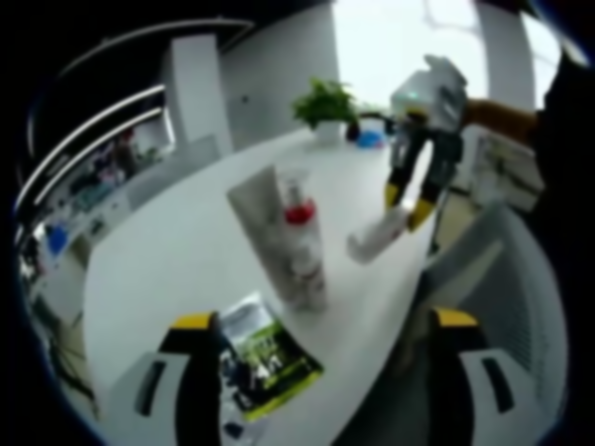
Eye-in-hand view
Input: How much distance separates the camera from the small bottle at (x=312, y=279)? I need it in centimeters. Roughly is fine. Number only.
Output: 20
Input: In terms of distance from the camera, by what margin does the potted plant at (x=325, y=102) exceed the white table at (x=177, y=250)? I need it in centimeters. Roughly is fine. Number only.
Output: 45
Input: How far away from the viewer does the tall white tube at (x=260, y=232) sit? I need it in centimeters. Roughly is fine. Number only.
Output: 17
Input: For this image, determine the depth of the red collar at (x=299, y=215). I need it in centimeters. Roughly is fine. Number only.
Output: 21
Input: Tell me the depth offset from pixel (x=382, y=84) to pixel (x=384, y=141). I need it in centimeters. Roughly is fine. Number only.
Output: -80
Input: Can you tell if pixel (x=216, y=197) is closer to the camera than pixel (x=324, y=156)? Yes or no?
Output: yes
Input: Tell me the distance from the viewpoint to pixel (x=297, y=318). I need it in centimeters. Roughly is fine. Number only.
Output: 25
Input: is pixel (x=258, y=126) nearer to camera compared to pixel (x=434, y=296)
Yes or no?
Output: no
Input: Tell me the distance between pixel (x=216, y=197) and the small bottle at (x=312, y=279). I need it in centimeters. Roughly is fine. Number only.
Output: 54
